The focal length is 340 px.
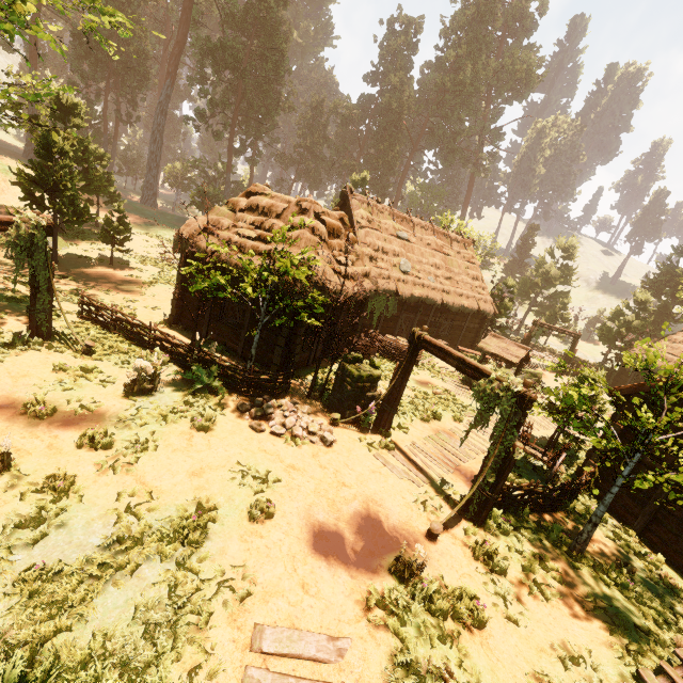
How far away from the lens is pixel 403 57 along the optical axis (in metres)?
51.8

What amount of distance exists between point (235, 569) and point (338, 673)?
211cm

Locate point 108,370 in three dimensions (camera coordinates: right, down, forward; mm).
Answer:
(-6876, 865, 10070)

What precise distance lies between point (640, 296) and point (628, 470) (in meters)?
33.3

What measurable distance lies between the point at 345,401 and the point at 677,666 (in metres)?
8.27

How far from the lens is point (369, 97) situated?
55.8m

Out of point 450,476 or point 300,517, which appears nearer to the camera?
point 300,517

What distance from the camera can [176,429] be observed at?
8414 mm

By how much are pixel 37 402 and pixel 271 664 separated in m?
7.40

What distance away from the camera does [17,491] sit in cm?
582

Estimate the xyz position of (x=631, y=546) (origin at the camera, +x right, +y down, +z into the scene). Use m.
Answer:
(7.78, 5.51, 9.16)

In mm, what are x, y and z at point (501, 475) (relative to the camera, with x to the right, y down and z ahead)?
(3723, 3125, 7969)

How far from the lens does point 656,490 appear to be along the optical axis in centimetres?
967

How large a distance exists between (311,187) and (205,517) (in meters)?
56.7

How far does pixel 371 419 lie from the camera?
10.8 metres

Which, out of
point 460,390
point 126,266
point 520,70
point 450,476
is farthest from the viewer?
point 520,70

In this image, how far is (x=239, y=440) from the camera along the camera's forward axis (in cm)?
870

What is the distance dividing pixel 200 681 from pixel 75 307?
14723 millimetres

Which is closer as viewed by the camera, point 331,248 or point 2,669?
point 2,669

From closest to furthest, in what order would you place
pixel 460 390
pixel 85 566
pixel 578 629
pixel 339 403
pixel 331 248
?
pixel 85 566 → pixel 578 629 → pixel 339 403 → pixel 331 248 → pixel 460 390

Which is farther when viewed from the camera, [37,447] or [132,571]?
[37,447]

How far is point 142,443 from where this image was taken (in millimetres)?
7512

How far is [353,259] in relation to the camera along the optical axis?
1509cm
